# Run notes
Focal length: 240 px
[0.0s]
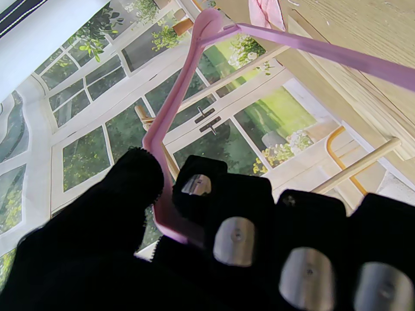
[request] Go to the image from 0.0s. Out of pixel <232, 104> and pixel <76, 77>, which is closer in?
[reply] Pixel <232, 104>
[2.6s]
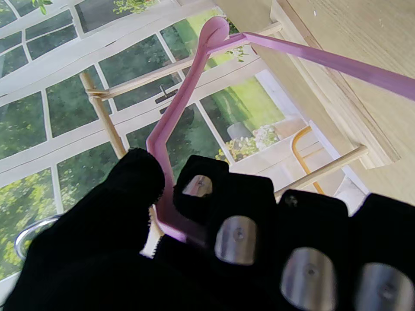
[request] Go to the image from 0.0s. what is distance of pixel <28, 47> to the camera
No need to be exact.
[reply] 1.06 m
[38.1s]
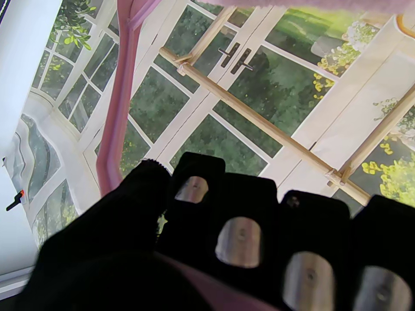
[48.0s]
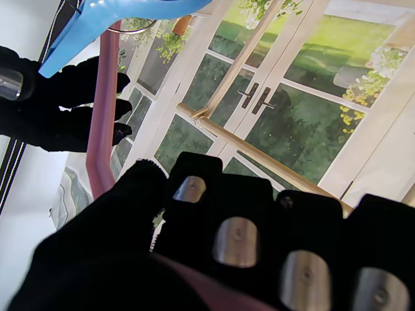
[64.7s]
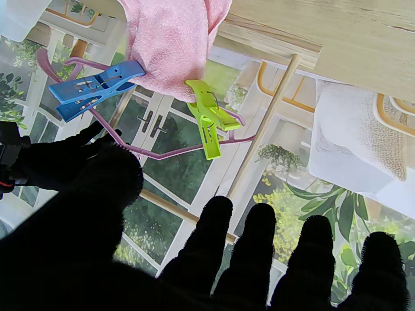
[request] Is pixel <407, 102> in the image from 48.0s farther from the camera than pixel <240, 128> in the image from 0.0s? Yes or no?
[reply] No
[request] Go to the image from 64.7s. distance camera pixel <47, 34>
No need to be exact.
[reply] 0.94 m
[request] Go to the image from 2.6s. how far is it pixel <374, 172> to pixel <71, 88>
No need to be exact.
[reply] 0.84 m
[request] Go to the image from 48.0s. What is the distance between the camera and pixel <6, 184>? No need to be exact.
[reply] 1.09 m
